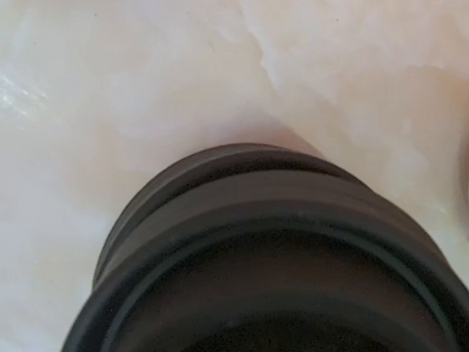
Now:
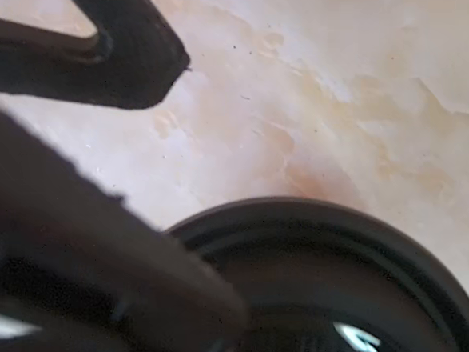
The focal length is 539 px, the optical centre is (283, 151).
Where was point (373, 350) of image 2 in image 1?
moved
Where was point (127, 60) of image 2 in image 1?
moved
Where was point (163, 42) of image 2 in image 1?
moved
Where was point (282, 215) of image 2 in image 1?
moved
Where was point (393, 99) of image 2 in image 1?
out of view
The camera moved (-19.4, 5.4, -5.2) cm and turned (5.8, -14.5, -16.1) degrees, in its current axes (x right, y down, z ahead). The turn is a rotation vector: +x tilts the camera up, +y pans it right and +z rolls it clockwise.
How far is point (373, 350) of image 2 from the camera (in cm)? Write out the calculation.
Match in image 1: it moved, so can't triangulate
Estimated depth ~ 8.8 cm
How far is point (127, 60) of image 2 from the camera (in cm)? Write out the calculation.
Match in image 1: it moved, so can't triangulate
Estimated depth ~ 9.6 cm
